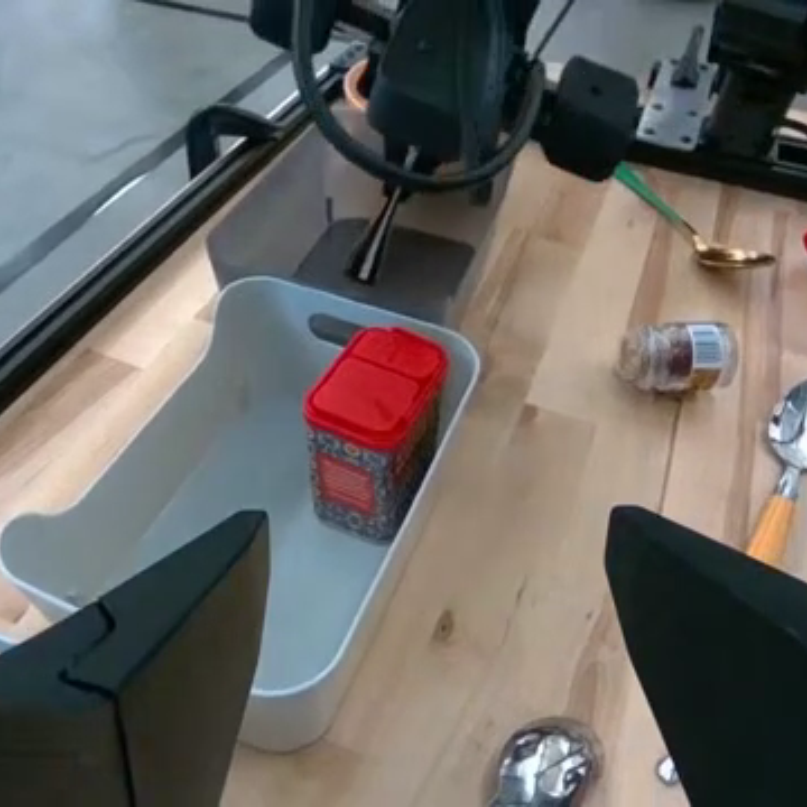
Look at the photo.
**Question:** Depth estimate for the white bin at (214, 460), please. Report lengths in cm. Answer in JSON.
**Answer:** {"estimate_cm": 39.4}

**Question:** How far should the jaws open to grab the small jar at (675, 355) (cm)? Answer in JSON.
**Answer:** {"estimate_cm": 4.0}

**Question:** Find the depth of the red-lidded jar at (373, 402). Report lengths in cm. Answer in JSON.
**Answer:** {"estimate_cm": 31.3}

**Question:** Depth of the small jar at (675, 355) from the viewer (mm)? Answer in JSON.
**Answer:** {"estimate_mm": 422}

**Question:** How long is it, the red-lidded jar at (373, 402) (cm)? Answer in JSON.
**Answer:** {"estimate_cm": 10.0}

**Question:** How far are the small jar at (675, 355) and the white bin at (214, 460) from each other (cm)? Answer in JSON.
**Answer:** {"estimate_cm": 27.1}

